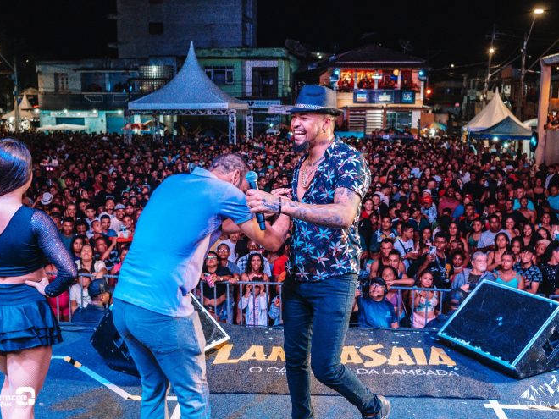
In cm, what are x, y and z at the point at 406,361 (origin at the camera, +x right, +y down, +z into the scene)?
(99, 120, 434)

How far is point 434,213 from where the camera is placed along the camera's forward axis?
32.7ft

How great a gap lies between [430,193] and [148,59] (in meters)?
32.4

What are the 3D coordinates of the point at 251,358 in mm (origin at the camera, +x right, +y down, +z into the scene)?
(-228, 1198, 4436)

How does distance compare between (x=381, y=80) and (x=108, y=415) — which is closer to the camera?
(x=108, y=415)

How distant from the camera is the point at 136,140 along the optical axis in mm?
25144

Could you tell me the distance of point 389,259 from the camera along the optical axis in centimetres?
695

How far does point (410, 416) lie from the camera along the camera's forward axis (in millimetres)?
3545

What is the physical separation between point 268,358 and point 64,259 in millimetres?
2327

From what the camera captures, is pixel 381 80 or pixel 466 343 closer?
pixel 466 343

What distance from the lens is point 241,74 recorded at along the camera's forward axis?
38.8 meters

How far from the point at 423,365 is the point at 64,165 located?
14.0 m

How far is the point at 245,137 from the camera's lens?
29.4m

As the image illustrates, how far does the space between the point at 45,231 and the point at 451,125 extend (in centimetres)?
5695

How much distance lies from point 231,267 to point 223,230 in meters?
4.38

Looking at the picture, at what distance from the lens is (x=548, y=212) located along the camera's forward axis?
29.9 ft

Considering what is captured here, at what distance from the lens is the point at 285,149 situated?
20.2 meters

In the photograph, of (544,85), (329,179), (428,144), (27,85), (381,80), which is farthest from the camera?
(27,85)

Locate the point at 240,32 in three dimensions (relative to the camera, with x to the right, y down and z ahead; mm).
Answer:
(-3081, -14150, 44098)

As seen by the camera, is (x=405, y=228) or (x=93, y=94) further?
(x=93, y=94)

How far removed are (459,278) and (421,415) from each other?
3.22m

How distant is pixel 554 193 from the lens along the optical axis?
1094 cm

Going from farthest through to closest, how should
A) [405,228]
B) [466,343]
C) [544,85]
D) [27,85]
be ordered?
1. [27,85]
2. [544,85]
3. [405,228]
4. [466,343]
